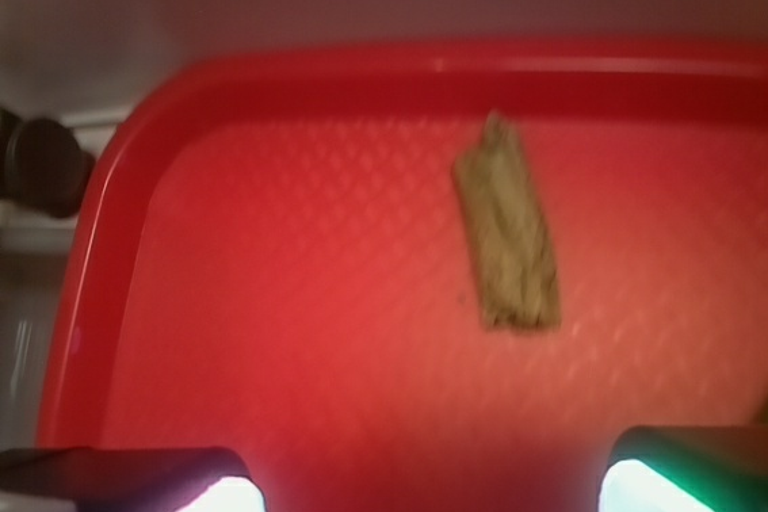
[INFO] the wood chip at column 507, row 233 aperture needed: 24 mm
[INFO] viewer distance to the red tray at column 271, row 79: 153 mm
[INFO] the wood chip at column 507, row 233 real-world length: 67 mm
